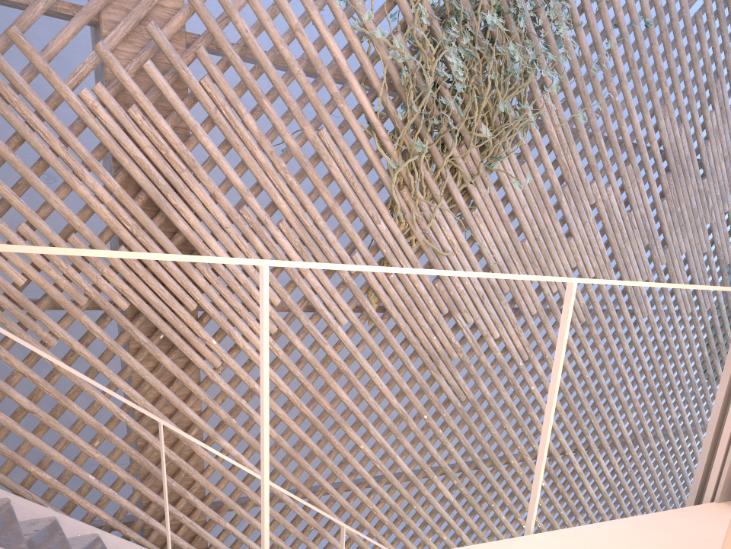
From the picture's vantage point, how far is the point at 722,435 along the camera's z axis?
1.45 meters

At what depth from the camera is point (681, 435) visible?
404cm

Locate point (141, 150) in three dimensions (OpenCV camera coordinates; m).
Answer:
(-0.69, -0.35, 2.21)

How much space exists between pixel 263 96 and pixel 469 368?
1371 mm

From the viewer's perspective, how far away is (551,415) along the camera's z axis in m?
1.18

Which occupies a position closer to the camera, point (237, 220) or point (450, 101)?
point (237, 220)

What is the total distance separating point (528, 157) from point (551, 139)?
0.51 ft

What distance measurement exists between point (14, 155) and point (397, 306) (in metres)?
1.39

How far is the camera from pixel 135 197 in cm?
221

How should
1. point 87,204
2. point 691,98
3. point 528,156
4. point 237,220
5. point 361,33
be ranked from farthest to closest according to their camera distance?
1. point 691,98
2. point 528,156
3. point 361,33
4. point 237,220
5. point 87,204

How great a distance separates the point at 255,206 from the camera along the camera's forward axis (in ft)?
7.73

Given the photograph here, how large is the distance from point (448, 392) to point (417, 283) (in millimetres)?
519

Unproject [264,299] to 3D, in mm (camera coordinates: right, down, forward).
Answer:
(-139, 34, 915)

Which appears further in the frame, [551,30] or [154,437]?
[551,30]

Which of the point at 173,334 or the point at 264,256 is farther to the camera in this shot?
the point at 264,256

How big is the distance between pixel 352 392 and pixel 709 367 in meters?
2.31

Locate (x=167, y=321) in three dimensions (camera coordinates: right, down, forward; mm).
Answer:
(-681, 156, 2255)

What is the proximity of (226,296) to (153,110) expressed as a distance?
560 mm

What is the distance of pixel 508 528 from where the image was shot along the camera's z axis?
322 cm

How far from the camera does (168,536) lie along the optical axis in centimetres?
160

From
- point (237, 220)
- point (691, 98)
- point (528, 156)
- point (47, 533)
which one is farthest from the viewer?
point (691, 98)

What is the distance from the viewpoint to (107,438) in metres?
2.08

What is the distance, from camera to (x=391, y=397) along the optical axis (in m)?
2.72
